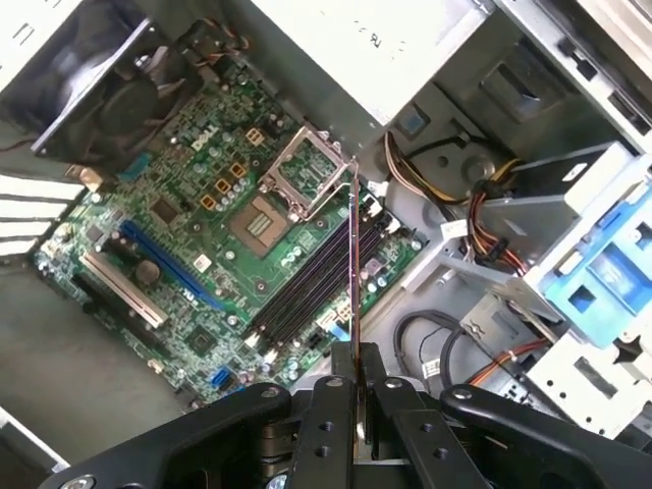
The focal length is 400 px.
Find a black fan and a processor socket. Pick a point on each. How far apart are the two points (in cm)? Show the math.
Black fan: pixel (97, 80), depth ≈ 19.8 cm
Processor socket: pixel (259, 226), depth ≈ 34.5 cm
Gap across the image ≈ 8.5 cm
Depth gap = 34.5 − 19.8 = 14.7 cm
Straight-line distance = √(gap across the image² + depth gap²) = √(8.5² + 14.7²) = 17.0 cm
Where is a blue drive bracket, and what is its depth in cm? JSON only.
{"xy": [601, 276], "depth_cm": 20.2}
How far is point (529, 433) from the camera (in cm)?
9.0
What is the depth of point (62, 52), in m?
0.192
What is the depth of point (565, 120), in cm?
23.6
